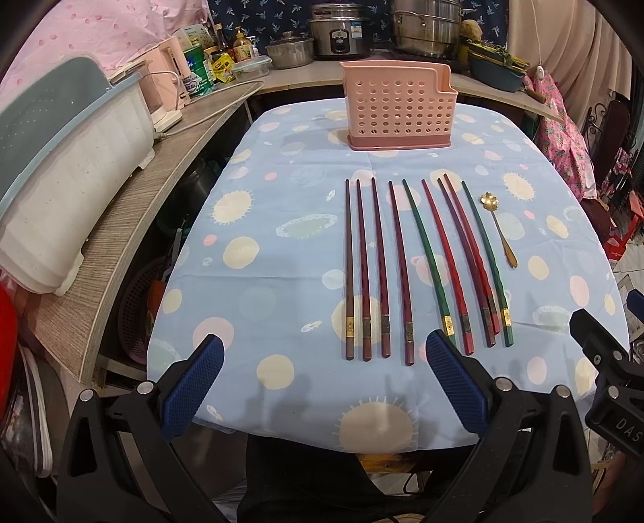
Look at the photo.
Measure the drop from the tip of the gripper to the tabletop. 3.8 inches
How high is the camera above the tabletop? 8.7 inches
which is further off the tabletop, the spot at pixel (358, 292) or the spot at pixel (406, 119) the spot at pixel (406, 119)
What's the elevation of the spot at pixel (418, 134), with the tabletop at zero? 1.0 inches
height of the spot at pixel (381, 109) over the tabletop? 2.9 inches
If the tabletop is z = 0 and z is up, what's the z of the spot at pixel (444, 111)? 2.7 inches
